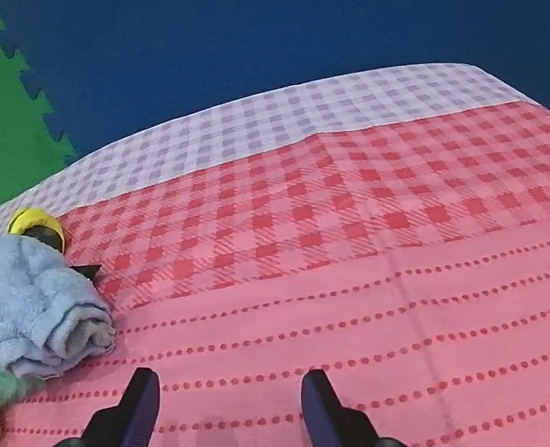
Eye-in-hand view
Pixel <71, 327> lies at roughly 15.3 centimeters from the camera.
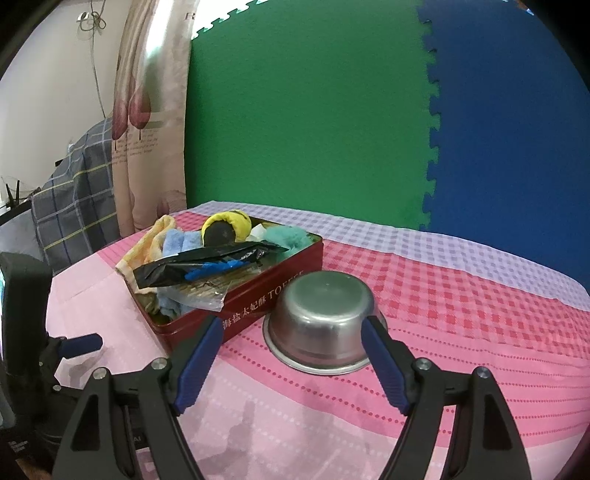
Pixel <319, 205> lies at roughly 56.4 centimeters from the camera.
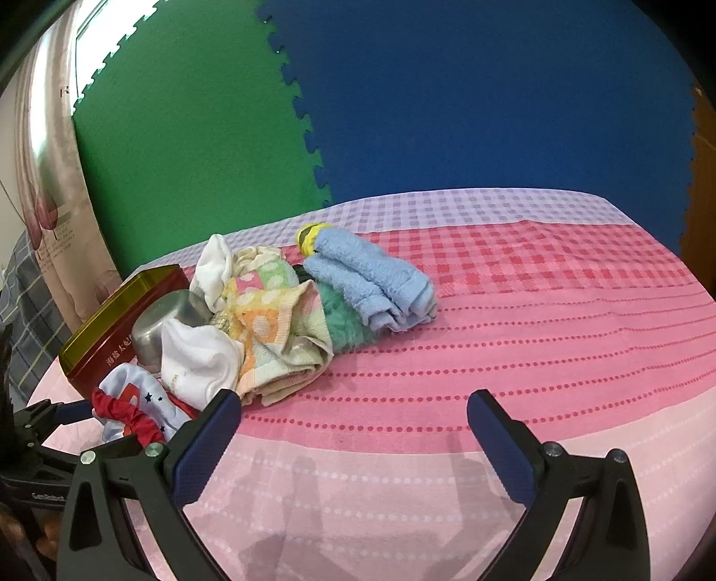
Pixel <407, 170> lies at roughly 42.3 centimeters from the camera.
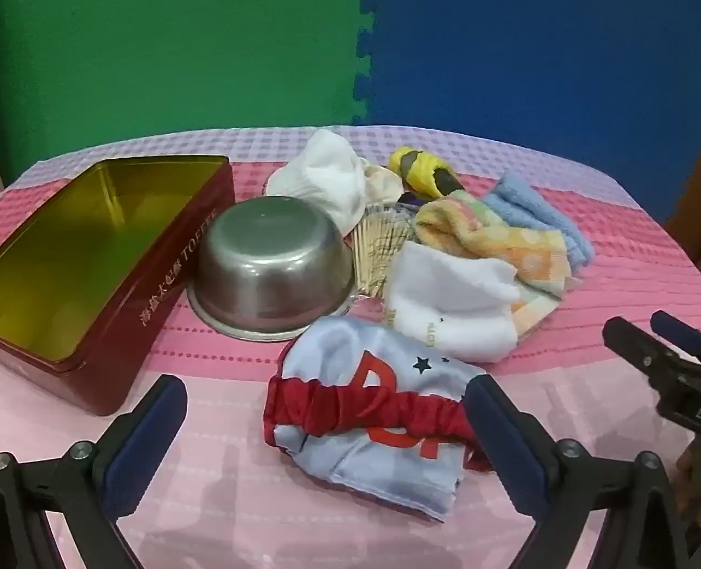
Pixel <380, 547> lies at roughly 14.1 centimeters from the camera.
